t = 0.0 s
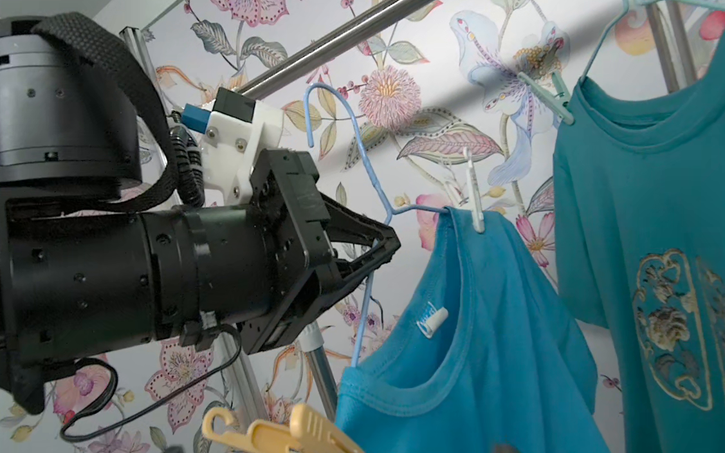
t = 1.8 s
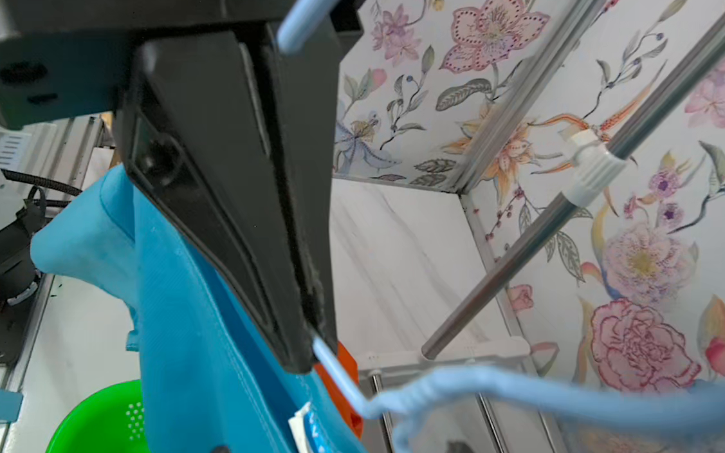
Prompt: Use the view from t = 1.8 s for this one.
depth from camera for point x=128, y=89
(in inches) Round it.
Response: 4 inches

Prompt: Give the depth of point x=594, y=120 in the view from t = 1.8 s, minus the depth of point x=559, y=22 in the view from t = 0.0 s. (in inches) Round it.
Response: 5 inches

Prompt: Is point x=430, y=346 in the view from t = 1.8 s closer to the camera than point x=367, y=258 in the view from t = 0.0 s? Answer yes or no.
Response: no

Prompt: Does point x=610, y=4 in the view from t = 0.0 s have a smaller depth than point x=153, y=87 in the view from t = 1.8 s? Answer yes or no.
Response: no

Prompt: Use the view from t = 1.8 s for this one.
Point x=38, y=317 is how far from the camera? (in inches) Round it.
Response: 20 inches

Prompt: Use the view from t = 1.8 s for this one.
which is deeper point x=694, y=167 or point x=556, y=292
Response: point x=556, y=292

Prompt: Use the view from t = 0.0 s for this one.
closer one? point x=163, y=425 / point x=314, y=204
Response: point x=314, y=204

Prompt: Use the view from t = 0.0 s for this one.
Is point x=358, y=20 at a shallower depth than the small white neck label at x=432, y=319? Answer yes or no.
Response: no

